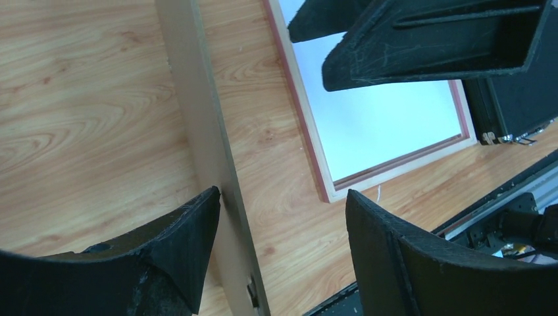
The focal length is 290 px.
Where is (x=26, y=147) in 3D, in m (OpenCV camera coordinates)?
(-0.305, -0.015, 0.333)

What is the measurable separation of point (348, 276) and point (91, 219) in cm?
38.0

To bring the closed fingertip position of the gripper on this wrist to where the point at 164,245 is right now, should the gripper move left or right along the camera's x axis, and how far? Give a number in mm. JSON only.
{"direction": "left", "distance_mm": 32}

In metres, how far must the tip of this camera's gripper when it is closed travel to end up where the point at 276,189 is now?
0.28

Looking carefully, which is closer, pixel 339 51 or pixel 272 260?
pixel 339 51

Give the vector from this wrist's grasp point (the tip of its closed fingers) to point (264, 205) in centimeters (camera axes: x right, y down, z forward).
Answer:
(-2.8, 4.9, 27.4)

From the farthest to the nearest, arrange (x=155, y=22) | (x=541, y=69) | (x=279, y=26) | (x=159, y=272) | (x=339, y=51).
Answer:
(x=541, y=69)
(x=279, y=26)
(x=155, y=22)
(x=339, y=51)
(x=159, y=272)

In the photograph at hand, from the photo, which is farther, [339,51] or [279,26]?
[279,26]

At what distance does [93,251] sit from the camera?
0.227ft

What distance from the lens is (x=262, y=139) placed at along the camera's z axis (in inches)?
16.78

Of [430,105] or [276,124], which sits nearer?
[276,124]

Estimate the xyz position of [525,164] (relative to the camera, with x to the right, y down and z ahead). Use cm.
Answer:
(52.8, 0.9, 61.5)

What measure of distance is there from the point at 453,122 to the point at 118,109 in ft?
1.85

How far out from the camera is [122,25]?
0.37 meters

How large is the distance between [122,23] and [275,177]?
11.56 inches

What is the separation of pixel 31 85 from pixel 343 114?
423 millimetres

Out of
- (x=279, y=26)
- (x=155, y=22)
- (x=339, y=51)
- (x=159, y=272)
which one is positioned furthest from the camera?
(x=279, y=26)

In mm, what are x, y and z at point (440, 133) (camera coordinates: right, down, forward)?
(292, -50, 528)

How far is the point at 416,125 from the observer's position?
51.2 centimetres

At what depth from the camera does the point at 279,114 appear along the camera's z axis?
43.7cm

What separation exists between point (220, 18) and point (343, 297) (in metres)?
0.47

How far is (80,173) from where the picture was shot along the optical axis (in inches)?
13.75

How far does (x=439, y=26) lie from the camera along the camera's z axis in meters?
0.11

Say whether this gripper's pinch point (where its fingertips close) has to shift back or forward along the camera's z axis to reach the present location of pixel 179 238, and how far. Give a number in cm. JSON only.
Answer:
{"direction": "back", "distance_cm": 5.9}

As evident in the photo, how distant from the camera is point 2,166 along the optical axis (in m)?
0.33

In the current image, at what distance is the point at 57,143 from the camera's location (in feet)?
1.12

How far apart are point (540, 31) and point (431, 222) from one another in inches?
19.09
